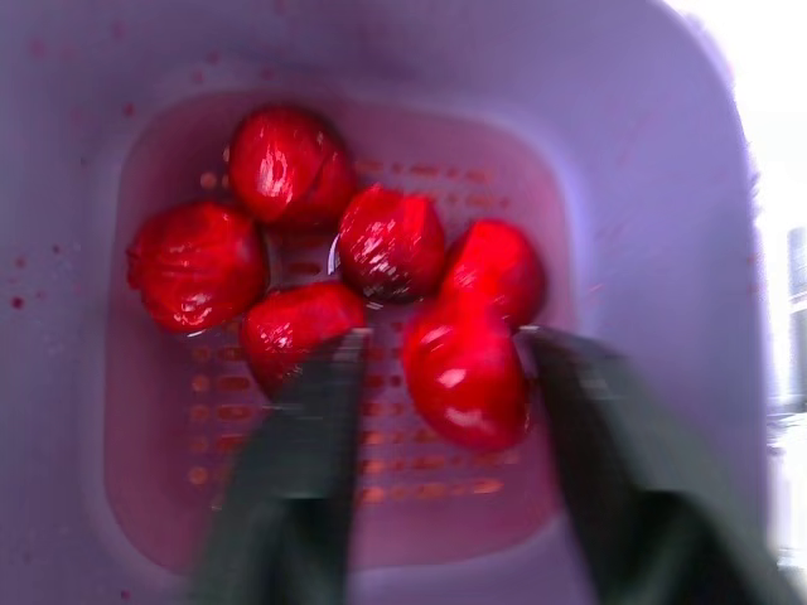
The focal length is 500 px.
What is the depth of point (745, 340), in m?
0.101
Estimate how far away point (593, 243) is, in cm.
14.9
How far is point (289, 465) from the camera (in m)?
0.061
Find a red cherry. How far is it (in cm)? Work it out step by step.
Location: (391, 246)
Edge pixels: (391, 190), (391, 300)
Apparent span = 300 − 190 = 110 px
True span ≈ 2.5 cm
Distance from the camera = focal length × true span ÷ apparent span = 500 × 2.5 ÷ 110 = 11.4 cm
